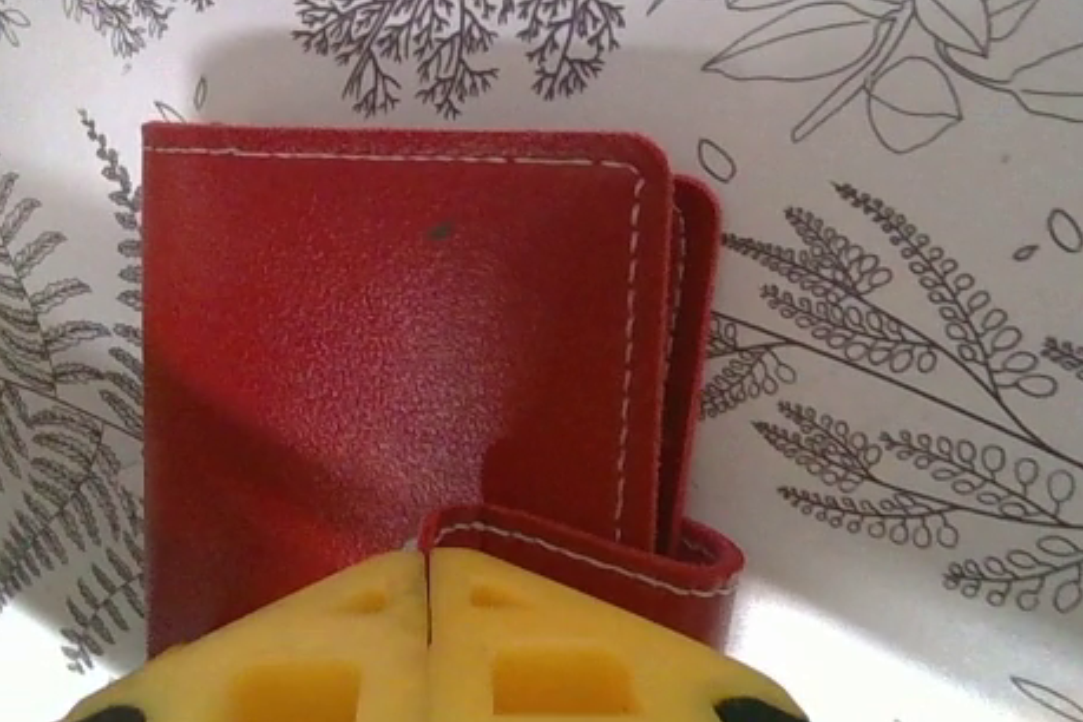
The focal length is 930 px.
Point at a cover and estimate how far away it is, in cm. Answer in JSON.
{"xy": [364, 364], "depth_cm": 11.1}
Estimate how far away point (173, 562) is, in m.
0.131
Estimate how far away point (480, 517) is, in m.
0.102
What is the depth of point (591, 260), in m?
0.097
